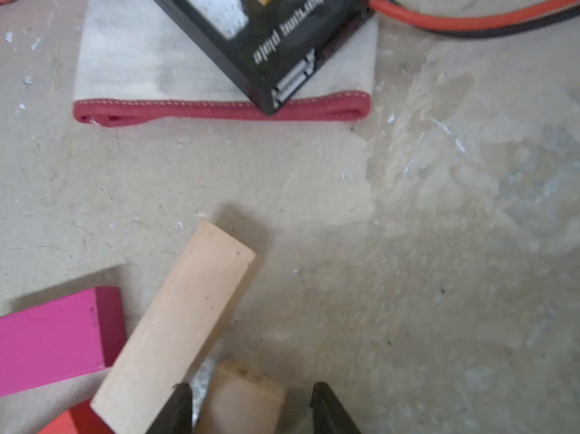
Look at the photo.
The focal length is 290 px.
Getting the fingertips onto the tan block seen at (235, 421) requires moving 0.4 centimetres to the left, 0.1 centimetres down and 0.5 centimetres back.
